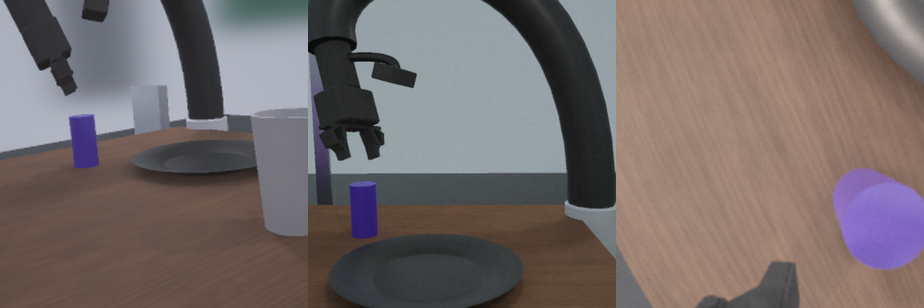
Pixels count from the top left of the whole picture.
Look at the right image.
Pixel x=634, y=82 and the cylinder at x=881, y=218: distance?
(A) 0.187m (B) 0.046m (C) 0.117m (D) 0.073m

A

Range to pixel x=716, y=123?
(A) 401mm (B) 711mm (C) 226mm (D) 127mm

C

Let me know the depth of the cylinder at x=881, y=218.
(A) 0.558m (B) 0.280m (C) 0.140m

C

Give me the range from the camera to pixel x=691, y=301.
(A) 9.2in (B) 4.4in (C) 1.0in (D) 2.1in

A

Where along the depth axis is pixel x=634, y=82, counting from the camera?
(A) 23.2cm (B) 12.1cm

A

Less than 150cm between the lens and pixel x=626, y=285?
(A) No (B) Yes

B

